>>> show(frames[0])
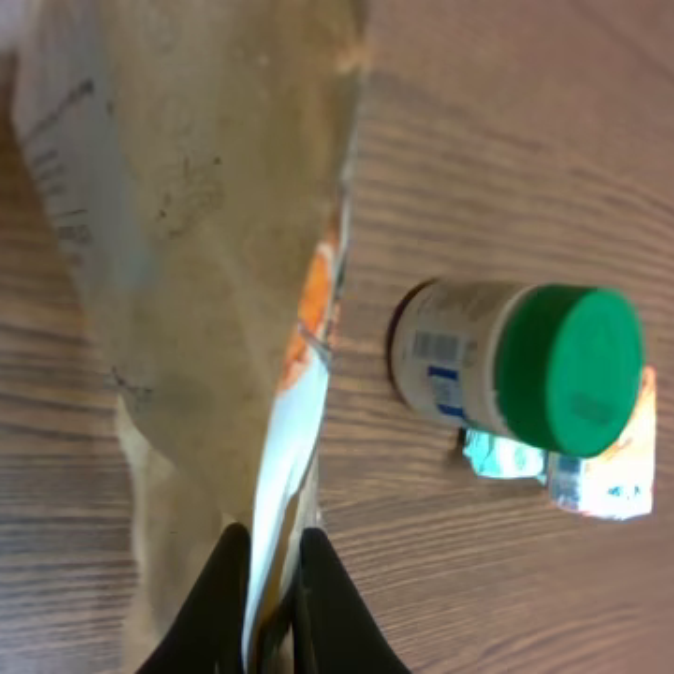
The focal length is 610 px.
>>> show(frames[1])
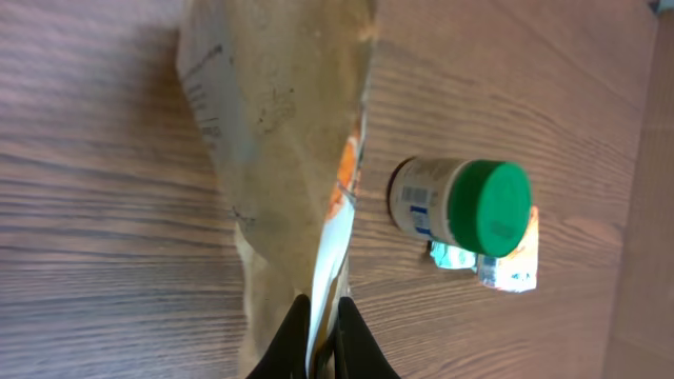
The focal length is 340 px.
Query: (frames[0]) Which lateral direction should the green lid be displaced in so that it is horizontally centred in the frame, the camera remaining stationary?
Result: Left
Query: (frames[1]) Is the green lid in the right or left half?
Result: Right
